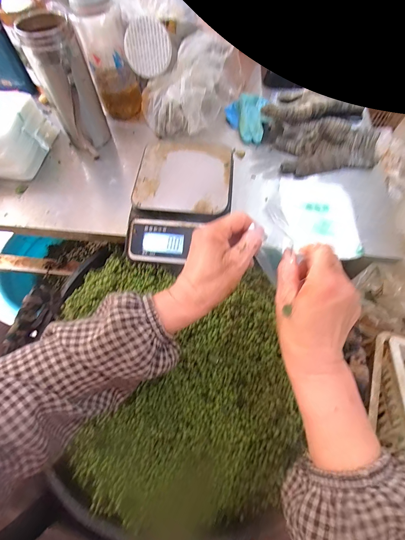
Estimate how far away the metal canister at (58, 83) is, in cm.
44.8
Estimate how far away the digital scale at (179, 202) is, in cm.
42.3
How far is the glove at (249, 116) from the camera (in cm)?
52.5
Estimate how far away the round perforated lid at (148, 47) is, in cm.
46.7
